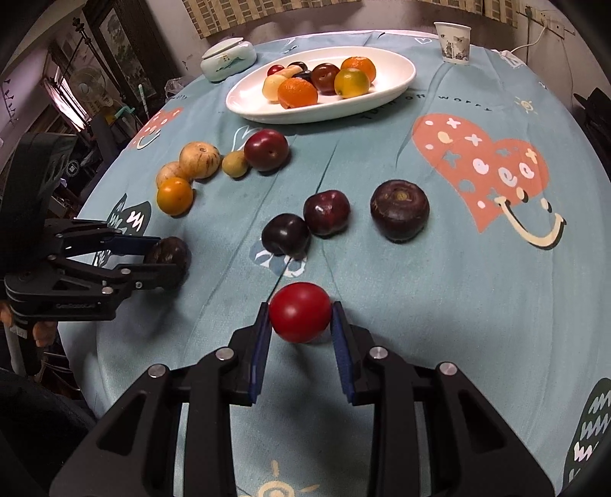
If the frame stays fixed, which way must the picture move to put the dark fruit at x=400, y=206 in the centre, right or left?
Left
If the photo is revealed on screen with an upward wipe, which of the red tomato at x=300, y=309 or the orange at x=175, y=194 shows up first?
The red tomato
Suppose a coordinate system puts the red tomato at x=300, y=309 at a higher x than the dark fruit at x=400, y=206. Toward which image side, right or left, does x increase?
Left
If a function returns true when its first argument is nearer the camera, does `check(the red tomato at x=300, y=309, the orange at x=175, y=194)` return true?
Yes
If the red tomato at x=300, y=309's image x-coordinate (increasing rightward) were mistakenly reported using the orange at x=175, y=194's, would the value be too small or too large?
Too small
Which side, right or left, should the arm veer to deliberately nudge the orange at x=175, y=194?
Left
